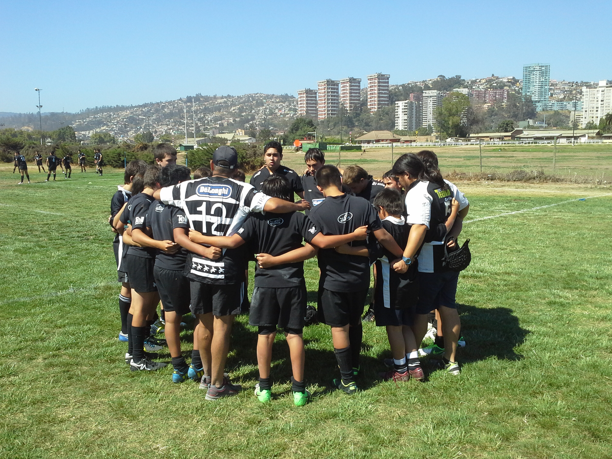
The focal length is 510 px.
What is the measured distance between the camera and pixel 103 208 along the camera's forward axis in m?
17.3

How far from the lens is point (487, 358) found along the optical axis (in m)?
5.08

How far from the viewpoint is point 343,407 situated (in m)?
4.10

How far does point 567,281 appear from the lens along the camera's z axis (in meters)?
7.91

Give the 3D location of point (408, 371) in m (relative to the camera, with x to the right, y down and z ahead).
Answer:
(0.93, 1.28, 4.64)

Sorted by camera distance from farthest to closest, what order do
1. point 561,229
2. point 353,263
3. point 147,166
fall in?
1. point 561,229
2. point 147,166
3. point 353,263

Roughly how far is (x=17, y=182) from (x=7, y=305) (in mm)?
23621

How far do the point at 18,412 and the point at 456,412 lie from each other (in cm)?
344

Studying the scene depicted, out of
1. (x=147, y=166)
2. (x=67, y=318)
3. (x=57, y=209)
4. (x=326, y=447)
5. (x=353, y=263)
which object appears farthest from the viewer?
(x=57, y=209)

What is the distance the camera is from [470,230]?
12242mm

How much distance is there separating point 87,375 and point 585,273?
7.51 m

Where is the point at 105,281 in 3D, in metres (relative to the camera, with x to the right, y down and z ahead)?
(-3.17, 0.82, 8.09)

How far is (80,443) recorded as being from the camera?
3596 mm

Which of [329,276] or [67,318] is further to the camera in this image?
[67,318]

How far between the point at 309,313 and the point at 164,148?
2.56m

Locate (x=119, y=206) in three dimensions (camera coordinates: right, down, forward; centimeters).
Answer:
(-197, -24, 541)

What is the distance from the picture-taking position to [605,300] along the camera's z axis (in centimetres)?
692

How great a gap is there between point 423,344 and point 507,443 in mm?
2060

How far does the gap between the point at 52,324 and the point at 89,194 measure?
685 inches

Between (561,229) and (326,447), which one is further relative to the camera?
(561,229)

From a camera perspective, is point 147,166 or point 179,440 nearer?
point 179,440

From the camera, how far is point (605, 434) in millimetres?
3624

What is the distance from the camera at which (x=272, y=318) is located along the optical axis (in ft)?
13.4
